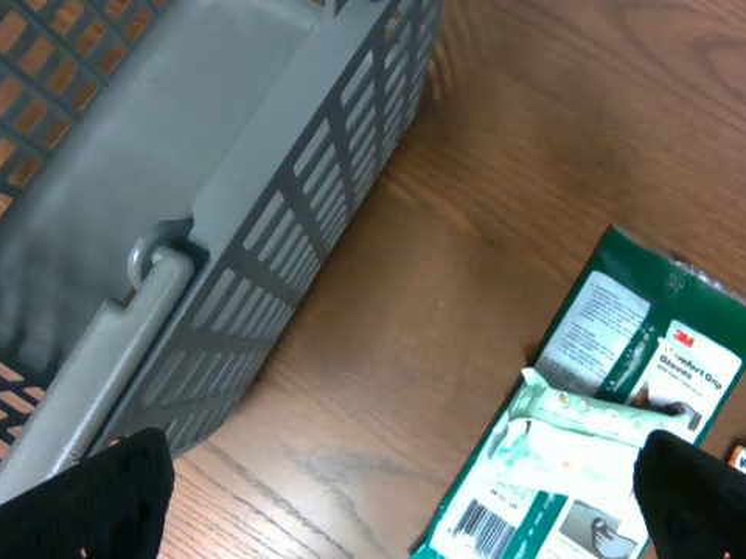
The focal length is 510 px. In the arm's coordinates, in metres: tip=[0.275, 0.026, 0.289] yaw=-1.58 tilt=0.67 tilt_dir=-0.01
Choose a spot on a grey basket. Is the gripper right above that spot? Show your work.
Grey basket: pixel (106, 280)
Spot straight below the gripper: (395, 408)
Gap right in the picture: about -0.227 m
Gap up in the picture: about 0.095 m
Picture right, in the arm's axes = (cos(yaw), sin(yaw)) = (cos(-1.58), sin(-1.58)) = (-0.009, -1.000)
Picture up, in the arm's axes = (-sin(yaw), cos(yaw)) = (1.000, -0.009)
Move = gap right * picture right + gap up * picture up = -0.227 * (-0.009, -1.000) + 0.095 * (1.000, -0.009) = (0.097, 0.226) m
New position = tip + move = (0.275, 0.026) + (0.097, 0.226) = (0.372, 0.252) m
Length of the move = sqrt(0.097^2 + 0.226^2) = 0.246 m
Lined up (within 0.02 m)? 0.246 >= 0.02, so no
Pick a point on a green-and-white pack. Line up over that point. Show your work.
Green-and-white pack: pixel (651, 340)
Spot straight below the gripper: (395, 408)
Gap right in the picture: about 0.193 m
Gap up in the picture: about 0.052 m
Picture right, in the arm's axes = (cos(yaw), sin(yaw)) = (cos(-1.58), sin(-1.58)) = (-0.009, -1.000)
Picture up, in the arm's axes = (-sin(yaw), cos(yaw)) = (1.000, -0.009)
Move = gap right * picture right + gap up * picture up = 0.193 * (-0.009, -1.000) + 0.052 * (1.000, -0.009) = (0.050, -0.193) m
New position = tip + move = (0.275, 0.026) + (0.050, -0.193) = (0.325, -0.167) m
Length of the move = sqrt(0.050^2 + (-0.193)^2) = 0.199 m
Lined up to begin with (within 0.02 m)? 0.199 >= 0.02, so no
